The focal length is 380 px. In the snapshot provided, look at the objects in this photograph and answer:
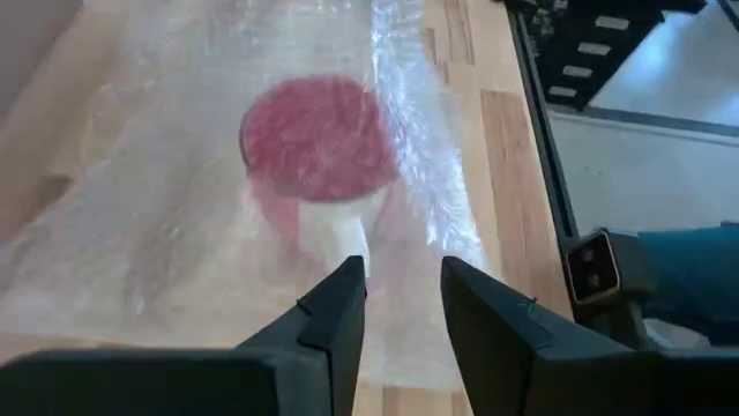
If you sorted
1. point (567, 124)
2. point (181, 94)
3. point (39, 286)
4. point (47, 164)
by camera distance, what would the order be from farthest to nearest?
point (567, 124) → point (181, 94) → point (47, 164) → point (39, 286)

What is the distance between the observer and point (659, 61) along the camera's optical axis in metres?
1.801

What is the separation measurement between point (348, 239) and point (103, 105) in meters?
0.247

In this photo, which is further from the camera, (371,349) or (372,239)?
(372,239)

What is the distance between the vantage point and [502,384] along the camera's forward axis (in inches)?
2.68

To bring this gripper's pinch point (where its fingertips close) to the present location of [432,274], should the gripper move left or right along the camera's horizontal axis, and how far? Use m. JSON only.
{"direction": "right", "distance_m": 0.035}

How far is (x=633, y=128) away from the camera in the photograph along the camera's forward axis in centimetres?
152.7

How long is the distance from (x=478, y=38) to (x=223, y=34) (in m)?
0.284

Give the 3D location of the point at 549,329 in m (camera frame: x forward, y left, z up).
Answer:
(0.064, -0.031, -0.020)

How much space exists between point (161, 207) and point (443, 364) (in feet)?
0.772

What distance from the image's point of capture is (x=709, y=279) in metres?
0.561

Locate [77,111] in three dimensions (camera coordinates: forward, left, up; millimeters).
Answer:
(315, 251, 86)

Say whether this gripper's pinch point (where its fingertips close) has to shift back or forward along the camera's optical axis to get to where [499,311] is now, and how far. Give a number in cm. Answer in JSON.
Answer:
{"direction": "back", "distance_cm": 3.9}

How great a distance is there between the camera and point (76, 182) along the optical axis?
0.928ft

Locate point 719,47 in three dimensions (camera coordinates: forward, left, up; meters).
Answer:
(1.931, -1.809, 0.856)

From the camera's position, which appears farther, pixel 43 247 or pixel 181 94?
pixel 181 94

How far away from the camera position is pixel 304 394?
0.042 meters

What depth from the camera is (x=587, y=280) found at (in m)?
0.268

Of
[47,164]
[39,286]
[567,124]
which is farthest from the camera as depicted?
[567,124]

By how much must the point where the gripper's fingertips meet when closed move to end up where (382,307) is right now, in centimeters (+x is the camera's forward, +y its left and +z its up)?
(15.4, 0.3, -4.8)

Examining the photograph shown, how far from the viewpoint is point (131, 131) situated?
0.313 meters

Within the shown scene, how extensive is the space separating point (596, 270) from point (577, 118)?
1493mm

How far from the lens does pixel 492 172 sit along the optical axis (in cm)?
33.7

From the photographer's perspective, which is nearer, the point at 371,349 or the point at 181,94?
the point at 371,349

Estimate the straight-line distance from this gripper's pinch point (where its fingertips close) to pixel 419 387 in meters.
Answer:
0.163

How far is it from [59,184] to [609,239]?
0.403 meters

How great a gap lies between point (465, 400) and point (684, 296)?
0.550 m
